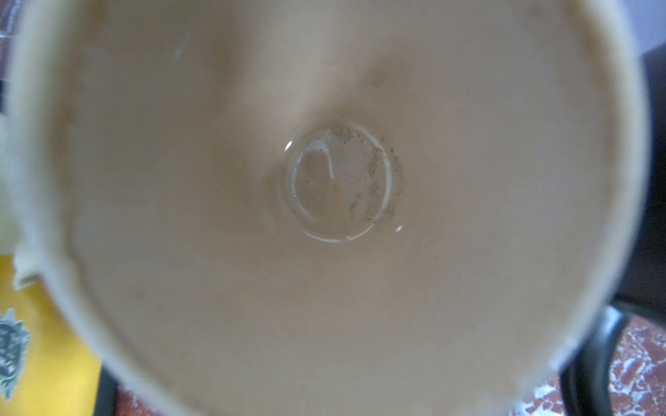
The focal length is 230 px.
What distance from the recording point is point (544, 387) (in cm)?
12.9

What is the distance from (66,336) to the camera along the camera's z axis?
4.68 inches

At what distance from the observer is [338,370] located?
5.6 cm

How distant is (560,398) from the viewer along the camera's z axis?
5.09 inches

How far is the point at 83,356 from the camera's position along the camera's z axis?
124 millimetres

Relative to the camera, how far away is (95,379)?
12.9 centimetres

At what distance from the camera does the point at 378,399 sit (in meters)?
0.050

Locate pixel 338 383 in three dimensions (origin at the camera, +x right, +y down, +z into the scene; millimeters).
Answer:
(2, 39, 56)

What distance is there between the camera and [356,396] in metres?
0.052

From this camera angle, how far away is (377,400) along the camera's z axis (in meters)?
0.050
